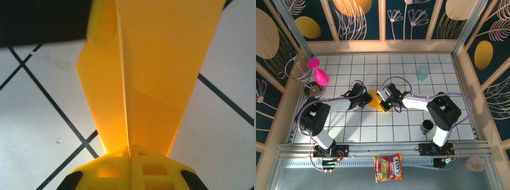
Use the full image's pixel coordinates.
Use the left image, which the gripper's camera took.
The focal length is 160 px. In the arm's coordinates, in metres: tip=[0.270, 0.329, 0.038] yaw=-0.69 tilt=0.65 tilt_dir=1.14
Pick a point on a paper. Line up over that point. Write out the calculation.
Paper: at (158, 59)
Going straight down, the gripper lands at: (137, 147)
Error right in the image ≈ 0.020 m
Error up in the image ≈ 0.067 m
Image right, in the arm's axes = (cos(yaw), sin(yaw)) = (cos(-0.69), sin(-0.69)) = (0.771, -0.637)
Image up, in the arm's axes = (-sin(yaw), cos(yaw)) = (0.637, 0.771)
Move = error right × image right + error up × image up = 0.020 × (0.771, -0.637) + 0.067 × (0.637, 0.771) = (0.058, 0.039) m
Goal = tip + move = (0.270, 0.329) + (0.058, 0.039) = (0.328, 0.368) m
Length of the move = √(0.058² + 0.039²) = 0.070 m
Lined up to begin with (within 0.02 m)? 0.070 ≥ 0.02, so no
